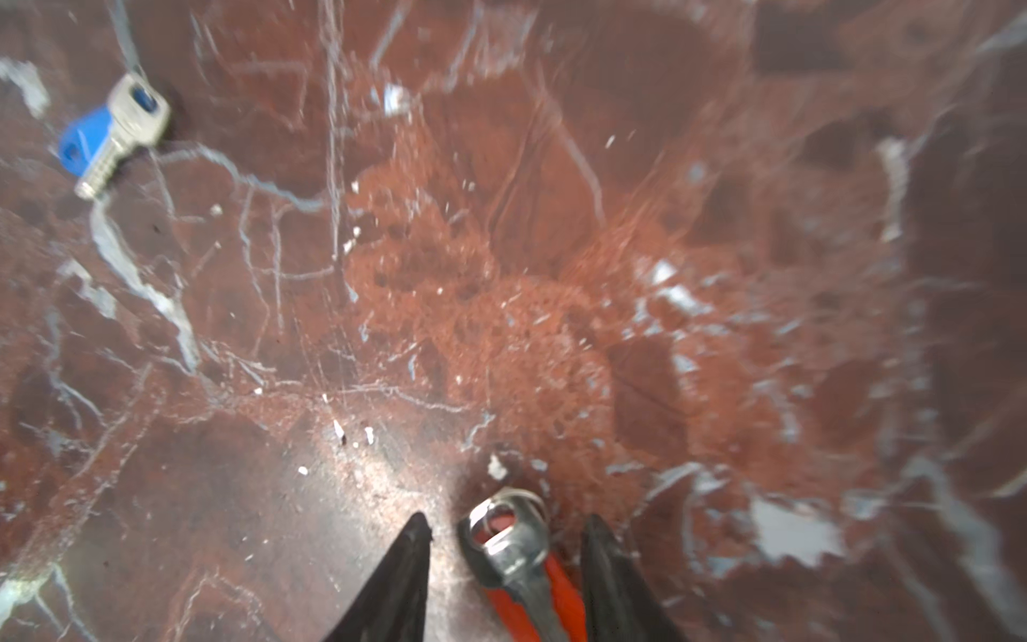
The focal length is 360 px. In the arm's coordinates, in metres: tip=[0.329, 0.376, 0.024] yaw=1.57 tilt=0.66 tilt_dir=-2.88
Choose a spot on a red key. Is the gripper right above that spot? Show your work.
Red key: at (514, 555)
Spot straight below the gripper: (500, 521)
Gap right in the image ≈ 0.004 m
Gap up in the image ≈ -0.008 m
Image right, in the arm's axes = (cos(yaw), sin(yaw)) = (cos(1.57), sin(1.57)) = (0.001, 1.000)
Image up, in the arm's axes = (-sin(yaw), cos(yaw)) = (-1.000, 0.001)
Move = gap right * image right + gap up * image up = 0.004 * (0.001, 1.000) + (-0.008) * (-1.000, 0.001) = (0.008, 0.004) m
Goal = tip + move = (0.329, 0.376) + (0.008, 0.004) = (0.337, 0.380) m
Length of the move = sqrt(0.008^2 + 0.004^2) = 0.009 m
Lined up (within 0.02 m)? 0.009 < 0.02, so yes
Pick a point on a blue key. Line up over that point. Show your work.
Blue key: at (112, 138)
Spot straight below the gripper: (500, 521)
Gap right in the image ≈ -0.159 m
Gap up in the image ≈ 0.129 m
Image right, in the arm's axes = (cos(yaw), sin(yaw)) = (cos(1.57), sin(1.57)) = (0.001, 1.000)
Image up, in the arm's axes = (-sin(yaw), cos(yaw)) = (-1.000, 0.001)
Move = gap right * image right + gap up * image up = -0.159 * (0.001, 1.000) + 0.129 * (-1.000, 0.001) = (-0.129, -0.159) m
Goal = tip + move = (0.329, 0.376) + (-0.129, -0.159) = (0.200, 0.217) m
Length of the move = sqrt((-0.129)^2 + (-0.159)^2) = 0.205 m
Lined up to begin with (within 0.02 m)? 0.205 >= 0.02, so no
